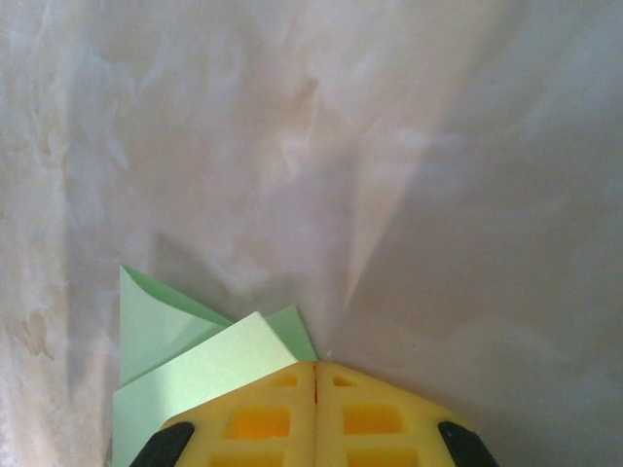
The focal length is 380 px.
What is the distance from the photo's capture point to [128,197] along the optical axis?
5.53 inches

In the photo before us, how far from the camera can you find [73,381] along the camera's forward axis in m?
0.19

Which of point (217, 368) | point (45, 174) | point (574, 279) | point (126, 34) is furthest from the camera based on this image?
point (45, 174)

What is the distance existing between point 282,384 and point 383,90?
64 mm

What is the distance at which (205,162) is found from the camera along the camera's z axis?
112 millimetres

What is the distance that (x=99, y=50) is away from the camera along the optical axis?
142mm

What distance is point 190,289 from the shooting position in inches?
4.88

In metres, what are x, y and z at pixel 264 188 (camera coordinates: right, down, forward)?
(-0.012, -0.013, 0.100)

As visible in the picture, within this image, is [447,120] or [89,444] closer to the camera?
[447,120]

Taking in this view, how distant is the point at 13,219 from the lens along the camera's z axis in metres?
0.22

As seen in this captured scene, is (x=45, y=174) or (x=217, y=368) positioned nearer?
(x=217, y=368)

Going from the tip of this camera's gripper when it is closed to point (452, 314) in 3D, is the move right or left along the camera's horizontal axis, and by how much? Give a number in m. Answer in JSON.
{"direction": "right", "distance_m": 0.027}

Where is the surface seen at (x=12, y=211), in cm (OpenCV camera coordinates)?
(-17.4, -1.5, 22.0)

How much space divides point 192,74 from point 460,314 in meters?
0.10

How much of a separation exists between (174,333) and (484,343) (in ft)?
0.29

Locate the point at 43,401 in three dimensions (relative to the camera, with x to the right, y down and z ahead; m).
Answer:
(-0.158, 0.097, 0.223)

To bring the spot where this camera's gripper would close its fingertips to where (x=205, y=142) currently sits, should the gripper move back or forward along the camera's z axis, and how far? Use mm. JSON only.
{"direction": "forward", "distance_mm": 18}

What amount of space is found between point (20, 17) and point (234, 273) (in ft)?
0.59

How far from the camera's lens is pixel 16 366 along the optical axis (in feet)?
0.81

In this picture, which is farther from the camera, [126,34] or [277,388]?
[126,34]

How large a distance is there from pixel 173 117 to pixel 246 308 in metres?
0.06

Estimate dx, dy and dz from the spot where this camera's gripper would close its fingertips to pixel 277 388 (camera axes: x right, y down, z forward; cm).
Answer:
(-0.7, -0.5, -1.7)

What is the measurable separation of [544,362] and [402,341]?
0.03 m

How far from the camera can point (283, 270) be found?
0.10 meters

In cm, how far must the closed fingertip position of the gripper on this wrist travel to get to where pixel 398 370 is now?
2.2

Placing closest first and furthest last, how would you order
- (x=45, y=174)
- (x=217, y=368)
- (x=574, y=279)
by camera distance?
(x=574, y=279)
(x=217, y=368)
(x=45, y=174)

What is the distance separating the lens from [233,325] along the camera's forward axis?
0.345 ft
